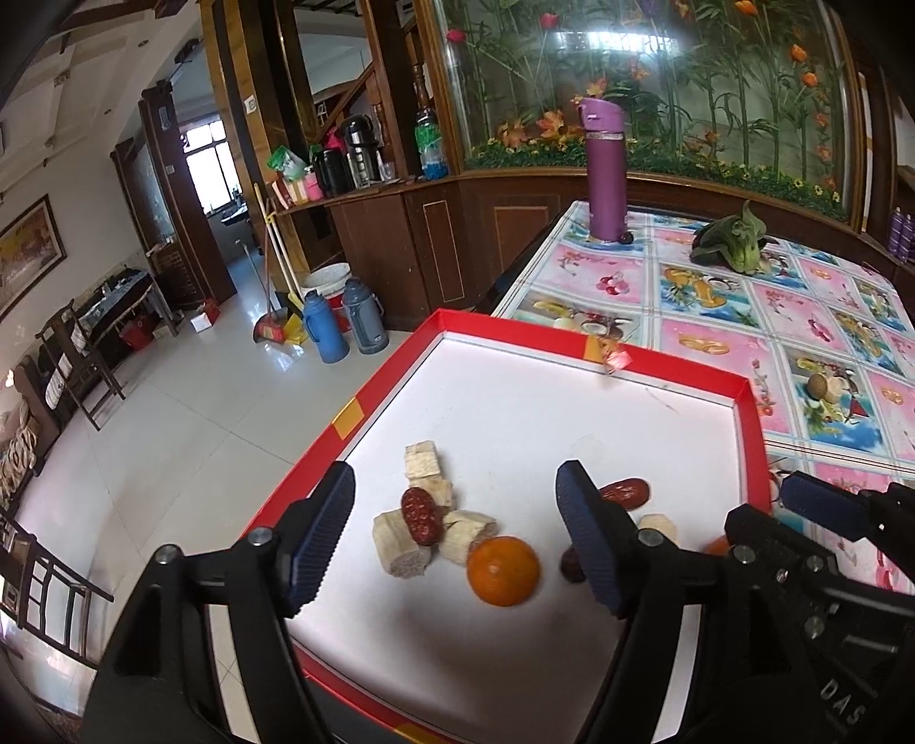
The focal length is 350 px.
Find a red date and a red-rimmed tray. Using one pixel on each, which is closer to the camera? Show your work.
Red date: at (422, 515), depth ≈ 15.0 cm
Red-rimmed tray: at (750, 424), depth ≈ 17.4 cm
Compare the depths: 15.0 < 17.4
Closer to the camera: red date
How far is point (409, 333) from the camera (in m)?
1.741
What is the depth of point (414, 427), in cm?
23.5
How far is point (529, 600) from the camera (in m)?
0.140
